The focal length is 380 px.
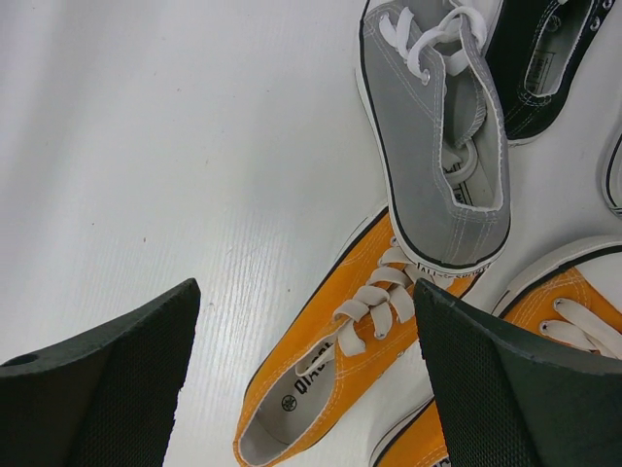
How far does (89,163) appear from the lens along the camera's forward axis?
350 millimetres

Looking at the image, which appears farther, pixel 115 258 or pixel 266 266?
pixel 115 258

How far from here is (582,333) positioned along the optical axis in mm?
223

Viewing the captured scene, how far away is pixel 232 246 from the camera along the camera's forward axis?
0.320 meters

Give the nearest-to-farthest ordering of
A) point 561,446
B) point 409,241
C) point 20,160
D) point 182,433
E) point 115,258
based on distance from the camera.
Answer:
point 561,446 → point 409,241 → point 182,433 → point 115,258 → point 20,160

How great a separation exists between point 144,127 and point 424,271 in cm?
27.5

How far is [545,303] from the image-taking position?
239 millimetres

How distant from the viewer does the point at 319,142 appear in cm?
31.6

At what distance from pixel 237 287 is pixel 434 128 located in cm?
19.5

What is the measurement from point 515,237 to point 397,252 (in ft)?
0.342

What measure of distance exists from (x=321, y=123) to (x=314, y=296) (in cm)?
14.4

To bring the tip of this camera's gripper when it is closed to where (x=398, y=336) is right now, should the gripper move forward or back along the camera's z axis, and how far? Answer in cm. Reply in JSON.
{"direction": "forward", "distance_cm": 9.1}

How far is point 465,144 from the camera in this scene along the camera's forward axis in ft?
0.756

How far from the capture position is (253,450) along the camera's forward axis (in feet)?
0.769

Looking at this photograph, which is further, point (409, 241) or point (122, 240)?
point (122, 240)

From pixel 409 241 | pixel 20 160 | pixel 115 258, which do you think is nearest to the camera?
pixel 409 241

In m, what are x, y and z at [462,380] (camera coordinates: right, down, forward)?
(0.041, 0.039, 0.101)

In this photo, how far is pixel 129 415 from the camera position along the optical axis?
0.300 ft

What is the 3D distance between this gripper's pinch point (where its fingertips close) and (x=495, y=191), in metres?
0.104

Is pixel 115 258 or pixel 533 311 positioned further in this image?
pixel 115 258

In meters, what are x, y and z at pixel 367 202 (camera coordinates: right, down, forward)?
(0.047, -0.026, 0.305)

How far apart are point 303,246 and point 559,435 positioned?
252mm

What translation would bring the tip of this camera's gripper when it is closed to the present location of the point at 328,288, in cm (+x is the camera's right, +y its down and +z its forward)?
(1.5, 1.7, 11.8)

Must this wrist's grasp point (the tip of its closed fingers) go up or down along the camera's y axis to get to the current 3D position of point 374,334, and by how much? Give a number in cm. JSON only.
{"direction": "down", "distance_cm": 4.0}

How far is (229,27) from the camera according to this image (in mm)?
339

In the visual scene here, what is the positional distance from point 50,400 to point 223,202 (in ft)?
0.882

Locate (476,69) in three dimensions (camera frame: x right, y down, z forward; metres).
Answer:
(0.083, -0.082, 0.187)
